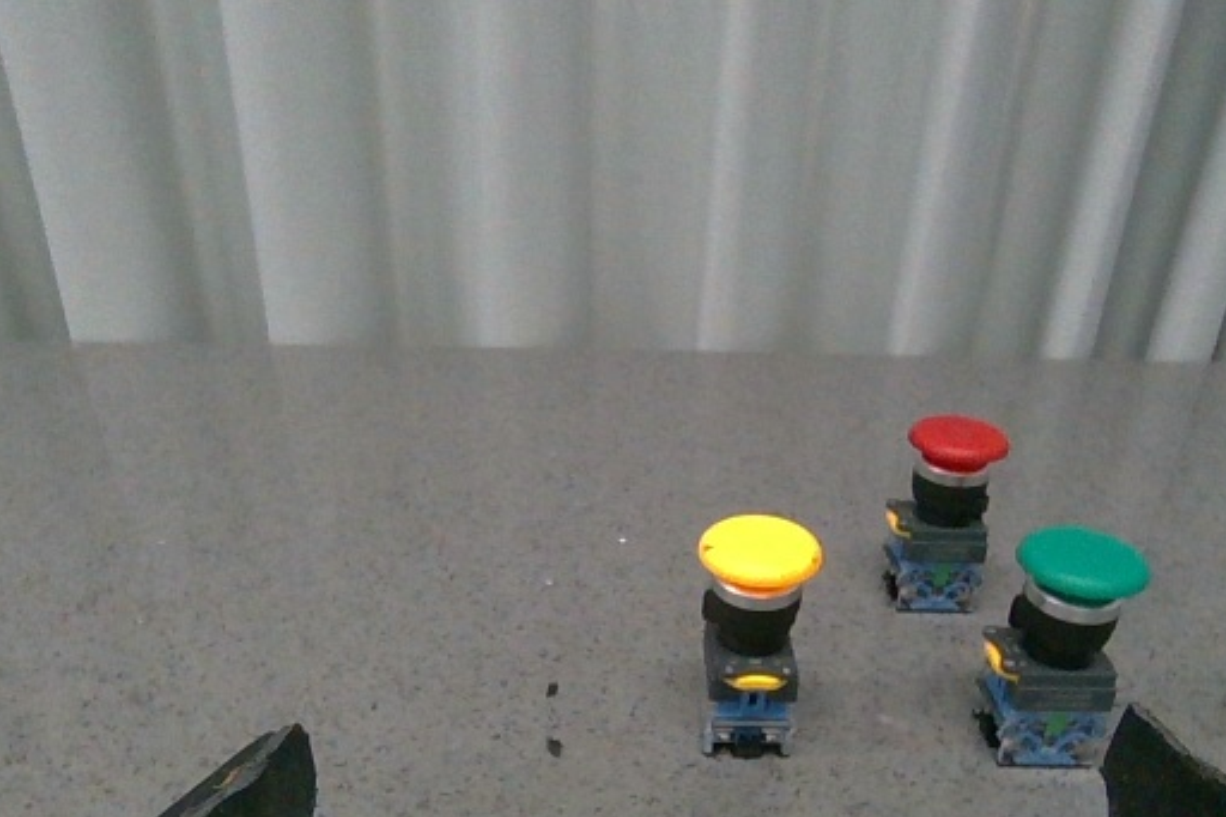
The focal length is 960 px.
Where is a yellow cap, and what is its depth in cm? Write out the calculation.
Location: (753, 552)
Edges: (700, 554), (822, 554)
Apparent span = 822 - 700 = 122 px
Real span ≈ 3.8 cm
Distance = focal length · real span / apparent span = 960 · 3.8 / 122 = 29.9 cm
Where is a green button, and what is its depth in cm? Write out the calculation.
Location: (1076, 564)
Edges: (1023, 566), (1145, 566)
Apparent span = 1145 - 1023 = 122 px
Real span ≈ 3.6 cm
Distance = focal length · real span / apparent span = 960 · 3.6 / 122 = 28.3 cm
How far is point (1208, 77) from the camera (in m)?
0.635
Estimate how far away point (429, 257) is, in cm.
71.0
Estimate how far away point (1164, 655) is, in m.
0.380
